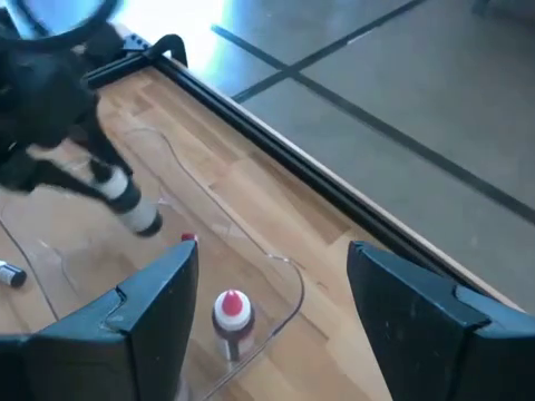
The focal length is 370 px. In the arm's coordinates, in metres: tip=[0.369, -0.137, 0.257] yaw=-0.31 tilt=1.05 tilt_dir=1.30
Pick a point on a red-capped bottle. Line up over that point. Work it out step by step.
Red-capped bottle: at (232, 312)
Spot straight below the gripper: below the image
Offset right in the image ≈ -0.031 m
Offset up in the image ≈ 0.049 m
Image right, in the arm's axes = (cos(yaw), sin(yaw)) = (cos(-0.31), sin(-0.31)) = (0.952, -0.305)
Image up, in the arm's axes = (-sin(yaw), cos(yaw)) = (0.305, 0.952)
Move = offset right × image right + offset up × image up = -0.031 × (0.952, -0.305) + 0.049 × (0.305, 0.952) = (-0.015, 0.056) m
Target = tip + move = (0.369, -0.137) + (-0.015, 0.056) = (0.354, -0.081) m
Length of the move = √((-0.015)² + 0.056²) = 0.058 m
Lined up before moving (within 0.02 m)? 0.058 ≥ 0.02, so no
